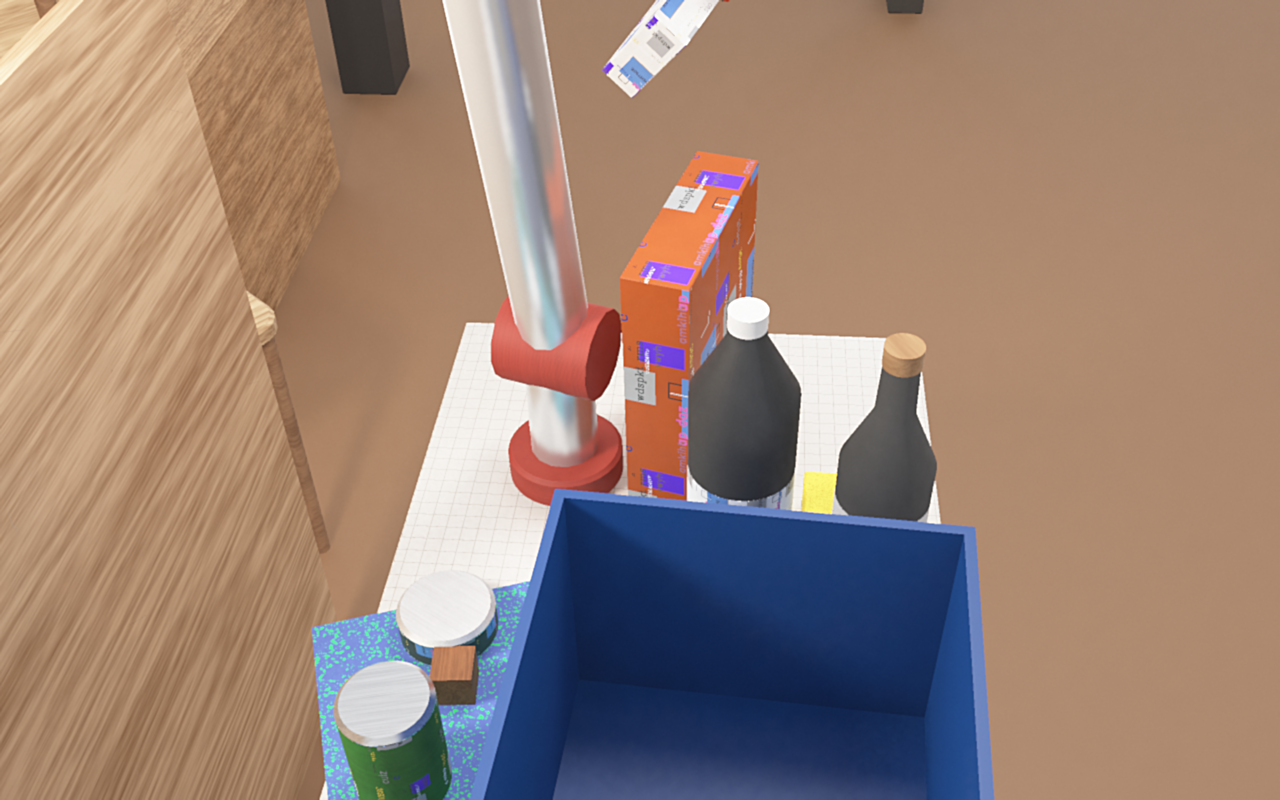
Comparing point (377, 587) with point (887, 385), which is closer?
point (887, 385)

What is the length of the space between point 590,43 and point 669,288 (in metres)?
2.530

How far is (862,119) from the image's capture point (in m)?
3.046

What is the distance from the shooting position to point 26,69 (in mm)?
994

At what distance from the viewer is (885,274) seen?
8.428 feet

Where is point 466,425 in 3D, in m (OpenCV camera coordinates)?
(-0.179, 0.026, 1.309)

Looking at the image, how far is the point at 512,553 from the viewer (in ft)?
3.855

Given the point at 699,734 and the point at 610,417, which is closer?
the point at 699,734

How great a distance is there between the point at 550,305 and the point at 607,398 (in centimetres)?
28.1

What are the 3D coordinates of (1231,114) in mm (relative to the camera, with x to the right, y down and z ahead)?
(1410, -680, 3029)

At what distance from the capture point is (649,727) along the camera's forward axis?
1.026 meters

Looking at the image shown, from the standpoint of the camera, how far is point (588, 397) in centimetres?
112.6

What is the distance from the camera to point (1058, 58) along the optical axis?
326.3 centimetres

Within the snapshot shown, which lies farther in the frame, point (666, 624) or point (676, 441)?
point (676, 441)

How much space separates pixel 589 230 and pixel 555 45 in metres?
0.892

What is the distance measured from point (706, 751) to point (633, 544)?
0.193 m

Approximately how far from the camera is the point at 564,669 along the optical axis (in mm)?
983
